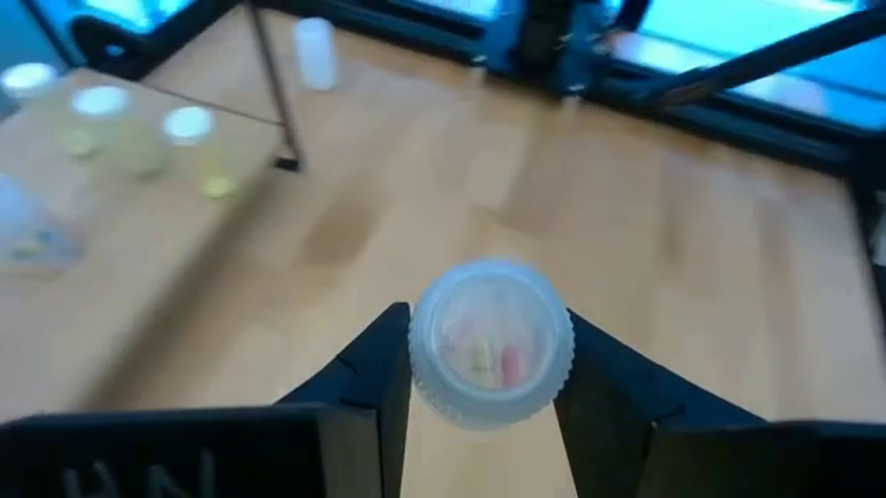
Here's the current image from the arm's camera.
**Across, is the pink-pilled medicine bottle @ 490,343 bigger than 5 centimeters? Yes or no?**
No

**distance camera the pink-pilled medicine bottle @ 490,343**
8.7 centimeters

